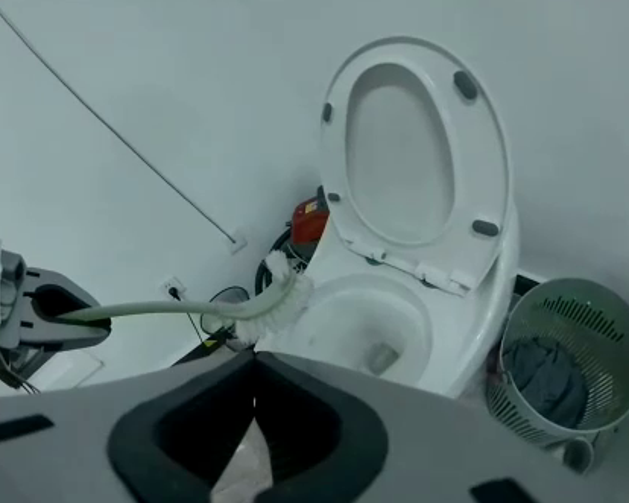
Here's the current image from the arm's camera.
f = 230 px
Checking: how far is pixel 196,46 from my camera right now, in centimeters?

61.1cm

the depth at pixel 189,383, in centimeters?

6.8cm

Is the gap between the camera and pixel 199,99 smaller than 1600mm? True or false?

true

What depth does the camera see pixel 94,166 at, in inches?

21.0in

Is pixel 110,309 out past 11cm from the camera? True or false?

true

